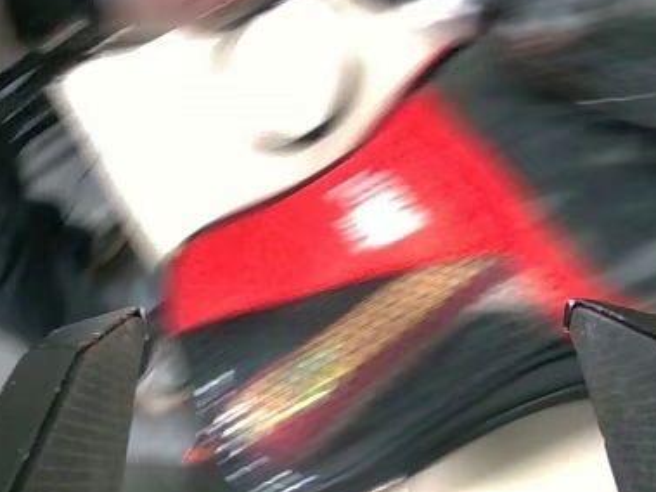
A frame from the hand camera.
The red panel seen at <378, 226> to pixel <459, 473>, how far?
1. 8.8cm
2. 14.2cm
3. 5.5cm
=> 1. 8.8cm
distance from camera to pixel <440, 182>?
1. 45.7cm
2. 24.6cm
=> 2. 24.6cm
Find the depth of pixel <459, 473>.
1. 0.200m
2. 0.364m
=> 1. 0.200m
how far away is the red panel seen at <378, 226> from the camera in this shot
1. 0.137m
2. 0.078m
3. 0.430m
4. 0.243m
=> 4. 0.243m
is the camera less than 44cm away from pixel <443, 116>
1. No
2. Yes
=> 2. Yes
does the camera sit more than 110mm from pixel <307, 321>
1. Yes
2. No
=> 1. Yes
